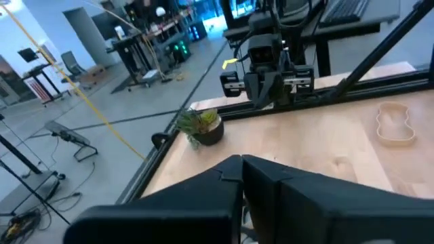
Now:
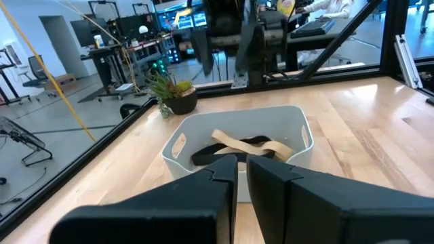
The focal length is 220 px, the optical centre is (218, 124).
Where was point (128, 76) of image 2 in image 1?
[152, 63]
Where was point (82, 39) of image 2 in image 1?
[104, 33]
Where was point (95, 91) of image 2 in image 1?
[124, 80]
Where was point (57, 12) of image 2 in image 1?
[78, 6]
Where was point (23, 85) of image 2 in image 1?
[61, 81]
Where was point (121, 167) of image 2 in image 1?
hidden
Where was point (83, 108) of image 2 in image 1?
[116, 99]
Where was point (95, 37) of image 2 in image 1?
[116, 29]
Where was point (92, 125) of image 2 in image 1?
[127, 116]
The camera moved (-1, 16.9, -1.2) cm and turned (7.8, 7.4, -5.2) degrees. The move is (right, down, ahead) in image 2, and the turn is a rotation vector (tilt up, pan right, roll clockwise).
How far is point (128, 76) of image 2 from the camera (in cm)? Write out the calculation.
Same point in image 1: (152, 63)
Lens distortion: small
Without the rotation = (152, 63) rotated by (-7.8, -7.4, 5.2) degrees = (127, 85)
Disparity in y = 85 − 76 = 9 px, too small to triangulate
Depth by eye ≈ 454.6 cm
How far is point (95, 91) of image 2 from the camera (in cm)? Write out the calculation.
Same point in image 1: (124, 80)
Lens distortion: small
Without the rotation = (124, 80) rotated by (-7.8, -7.4, 5.2) degrees = (94, 99)
Disparity in y = 99 − 91 = 8 px, too small to triangulate
Depth by eye ≈ 476.5 cm
